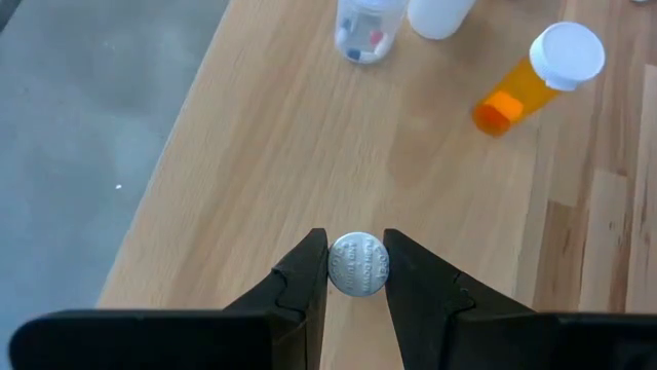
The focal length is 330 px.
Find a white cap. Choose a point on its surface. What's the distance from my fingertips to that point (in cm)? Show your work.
Where the fingertips would meet: at (361, 246), depth ~ 11.0 cm
White cap: at (571, 53), depth ~ 13.0 cm
Ahead = object depth - fingertip depth = 13.0 - 11.0 = 2.0 cm
Right of the fingertips ~ 8.5 cm
Down from the fingertips ~ -7.2 cm
Distance = sqrt(ahead**2 + right**2 + down**2) = sqrt(2.0**2 + 8.5**2 + (-7.2)**2) = 11.3 cm
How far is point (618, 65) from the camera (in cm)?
37.6
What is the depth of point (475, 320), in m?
0.055
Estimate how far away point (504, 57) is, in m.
0.199
